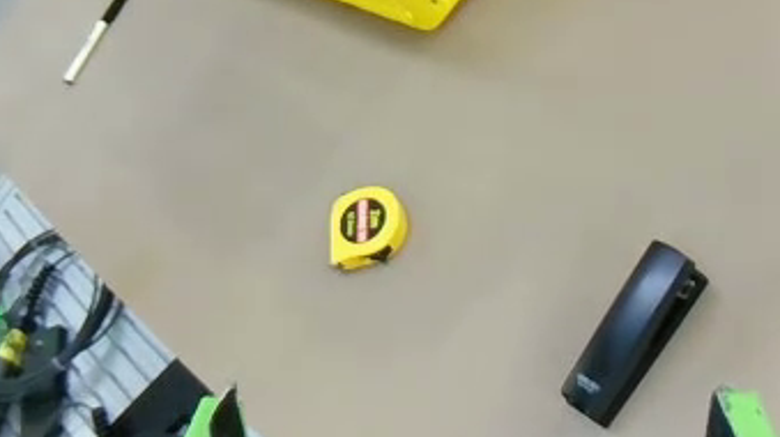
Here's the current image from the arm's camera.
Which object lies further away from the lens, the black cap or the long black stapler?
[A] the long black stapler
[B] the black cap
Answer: [B] the black cap
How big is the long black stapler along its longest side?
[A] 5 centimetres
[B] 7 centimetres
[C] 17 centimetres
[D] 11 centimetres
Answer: [D] 11 centimetres
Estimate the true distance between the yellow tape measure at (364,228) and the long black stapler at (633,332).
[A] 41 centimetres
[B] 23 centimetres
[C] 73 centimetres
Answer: [B] 23 centimetres
